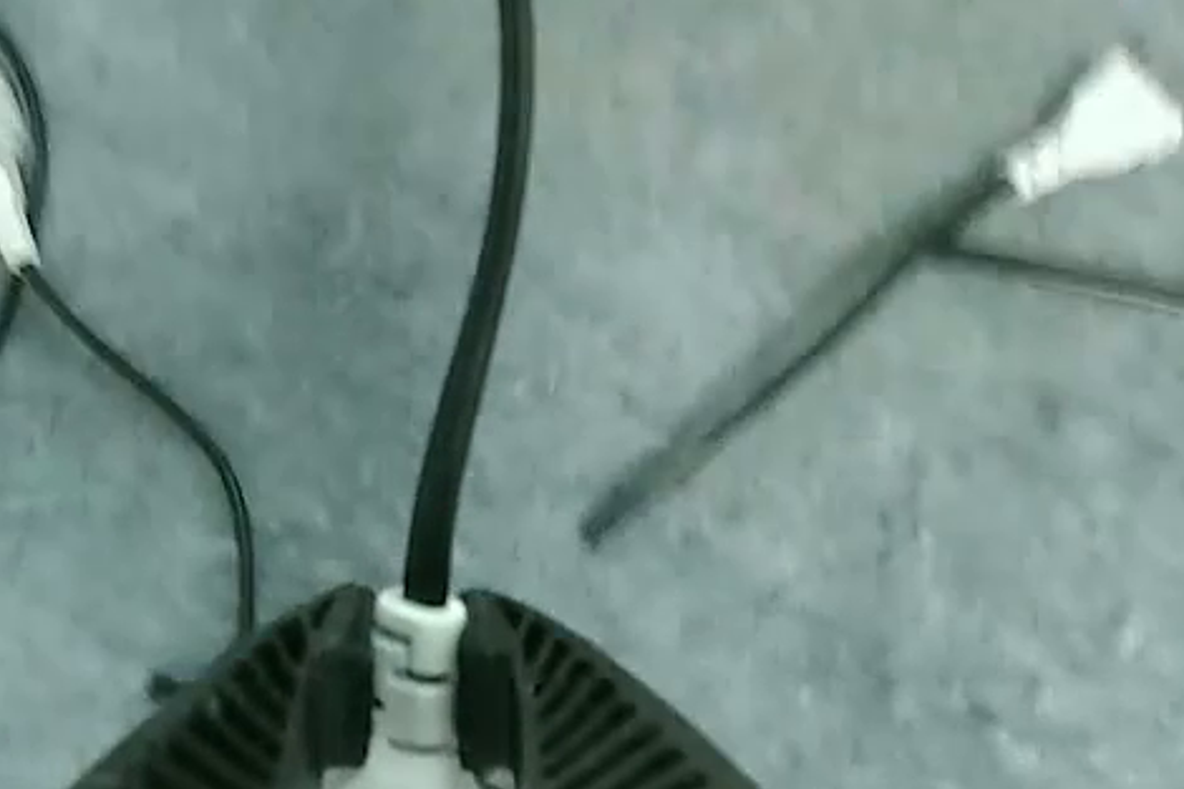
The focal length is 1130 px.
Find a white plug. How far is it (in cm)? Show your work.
Pixel: (1119, 124)
Edges: (1042, 198), (1160, 83)
Size in pixels = sqrt((1160 - 1042)^2 + (198 - 83)^2) = 165 px
Real size ≈ 3.7 cm
Depth = focal length * real size / size in pixels = 1130 * 3.7 / 165 = 25.3 cm
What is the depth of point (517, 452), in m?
0.26
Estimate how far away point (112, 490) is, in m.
0.27
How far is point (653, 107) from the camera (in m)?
0.28
